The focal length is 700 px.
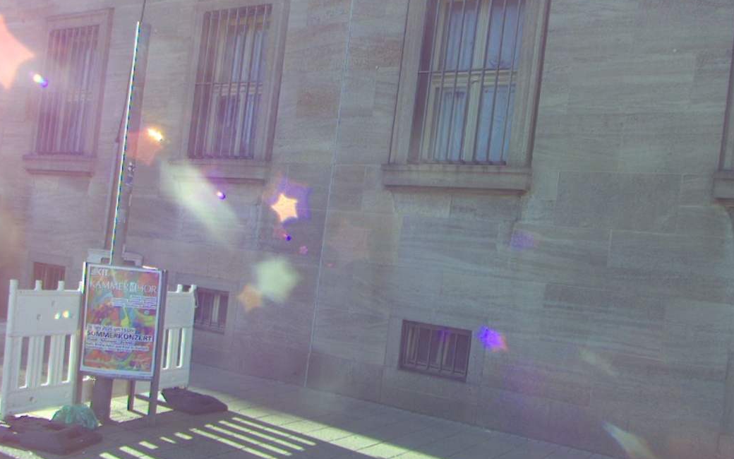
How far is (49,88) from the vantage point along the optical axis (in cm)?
1120

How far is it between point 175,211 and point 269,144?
1.79 metres

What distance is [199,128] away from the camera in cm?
941

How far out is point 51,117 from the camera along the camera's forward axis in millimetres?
11136

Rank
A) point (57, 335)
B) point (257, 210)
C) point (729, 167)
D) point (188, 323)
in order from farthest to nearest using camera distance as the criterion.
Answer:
point (257, 210) > point (188, 323) > point (729, 167) > point (57, 335)

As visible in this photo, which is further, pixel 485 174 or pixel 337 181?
pixel 337 181

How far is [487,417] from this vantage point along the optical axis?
6.97 metres

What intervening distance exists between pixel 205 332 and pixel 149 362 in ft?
11.6

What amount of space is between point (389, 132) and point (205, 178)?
2737mm

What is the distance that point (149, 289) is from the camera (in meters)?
5.65

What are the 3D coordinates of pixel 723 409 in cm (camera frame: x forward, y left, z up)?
(598, -308, -151)

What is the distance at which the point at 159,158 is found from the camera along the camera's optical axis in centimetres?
982

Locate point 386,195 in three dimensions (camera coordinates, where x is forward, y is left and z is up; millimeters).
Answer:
(7916, -211, 353)

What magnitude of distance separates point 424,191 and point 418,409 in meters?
2.27

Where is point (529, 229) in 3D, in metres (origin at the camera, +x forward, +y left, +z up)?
(7.05, -1.63, 0.00)

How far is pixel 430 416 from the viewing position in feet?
23.9

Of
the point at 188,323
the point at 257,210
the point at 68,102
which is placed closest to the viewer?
the point at 188,323

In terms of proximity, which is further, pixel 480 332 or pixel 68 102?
pixel 68 102

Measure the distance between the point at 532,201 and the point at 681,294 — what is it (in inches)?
64.1

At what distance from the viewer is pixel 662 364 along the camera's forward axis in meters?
6.27

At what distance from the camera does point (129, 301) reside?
564 centimetres

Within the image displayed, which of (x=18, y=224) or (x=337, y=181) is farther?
(x=18, y=224)

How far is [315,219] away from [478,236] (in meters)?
2.11
